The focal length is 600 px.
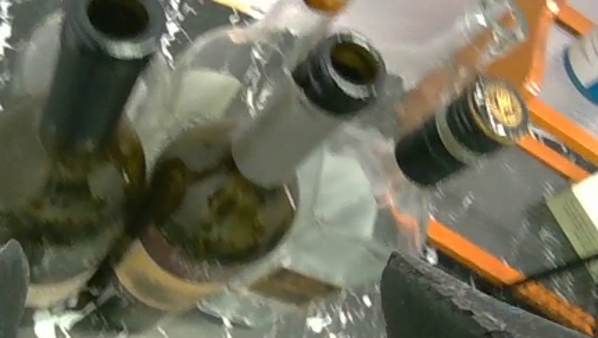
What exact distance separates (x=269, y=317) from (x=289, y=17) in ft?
0.759

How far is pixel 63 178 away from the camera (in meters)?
0.221

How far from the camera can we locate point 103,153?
0.726ft

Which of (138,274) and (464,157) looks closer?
(464,157)

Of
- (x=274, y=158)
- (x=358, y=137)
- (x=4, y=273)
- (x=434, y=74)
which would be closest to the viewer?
(x=4, y=273)

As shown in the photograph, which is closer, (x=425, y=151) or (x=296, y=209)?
(x=425, y=151)

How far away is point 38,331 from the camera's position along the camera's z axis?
0.381m

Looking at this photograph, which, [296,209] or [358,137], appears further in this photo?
[358,137]

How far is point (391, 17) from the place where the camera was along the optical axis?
0.630 meters

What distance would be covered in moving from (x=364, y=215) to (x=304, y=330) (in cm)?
21.1

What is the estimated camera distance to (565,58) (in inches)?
20.56

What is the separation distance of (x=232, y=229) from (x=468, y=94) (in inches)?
4.40

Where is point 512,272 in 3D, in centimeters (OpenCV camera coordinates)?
(19.3, 9.5, 58.0)

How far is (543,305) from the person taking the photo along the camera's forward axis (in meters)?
0.591

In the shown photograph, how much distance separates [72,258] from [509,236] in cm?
48.8

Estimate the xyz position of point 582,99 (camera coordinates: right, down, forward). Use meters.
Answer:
(0.222, -0.055, 0.515)

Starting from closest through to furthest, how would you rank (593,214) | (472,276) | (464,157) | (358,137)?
(464,157)
(358,137)
(472,276)
(593,214)

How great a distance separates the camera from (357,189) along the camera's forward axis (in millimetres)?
296

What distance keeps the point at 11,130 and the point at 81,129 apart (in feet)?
0.157

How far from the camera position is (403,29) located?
2.113ft

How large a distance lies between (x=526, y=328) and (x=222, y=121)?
191 mm

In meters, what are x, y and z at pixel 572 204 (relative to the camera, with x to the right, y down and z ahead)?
(0.266, 0.036, 0.634)

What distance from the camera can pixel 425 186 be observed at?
0.282m
